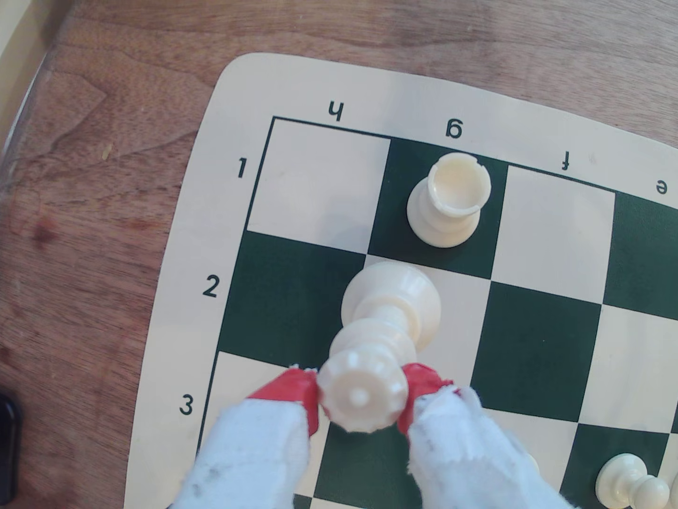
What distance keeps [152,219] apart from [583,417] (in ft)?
0.485

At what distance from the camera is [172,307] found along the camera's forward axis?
17.1 cm

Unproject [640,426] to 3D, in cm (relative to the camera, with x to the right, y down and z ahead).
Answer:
(9.6, 5.5, 15.5)

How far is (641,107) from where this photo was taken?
6.74 inches

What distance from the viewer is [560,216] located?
0.167 m

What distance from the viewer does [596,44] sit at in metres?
0.176

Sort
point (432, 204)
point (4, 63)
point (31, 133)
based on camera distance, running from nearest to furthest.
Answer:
point (432, 204)
point (31, 133)
point (4, 63)

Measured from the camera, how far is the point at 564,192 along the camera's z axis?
168 mm

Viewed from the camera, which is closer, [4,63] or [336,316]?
[336,316]

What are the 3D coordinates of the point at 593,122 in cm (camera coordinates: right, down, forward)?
(8.4, -4.4, 17.0)

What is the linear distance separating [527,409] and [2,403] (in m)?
0.176

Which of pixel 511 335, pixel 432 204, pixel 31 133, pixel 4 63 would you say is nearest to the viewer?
pixel 432 204

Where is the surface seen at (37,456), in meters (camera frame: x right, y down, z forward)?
(-0.107, 0.071, 0.168)

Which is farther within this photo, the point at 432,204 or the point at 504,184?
the point at 504,184

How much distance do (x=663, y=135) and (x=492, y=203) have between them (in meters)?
0.072

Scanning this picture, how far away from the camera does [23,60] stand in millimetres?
216

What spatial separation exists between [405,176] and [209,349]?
0.078 meters

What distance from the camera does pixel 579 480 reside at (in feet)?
0.505

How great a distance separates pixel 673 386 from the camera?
156mm

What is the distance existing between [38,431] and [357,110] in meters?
0.154

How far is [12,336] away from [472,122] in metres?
0.173

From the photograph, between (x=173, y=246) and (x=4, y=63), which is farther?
(x=4, y=63)

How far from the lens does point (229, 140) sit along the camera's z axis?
0.177m
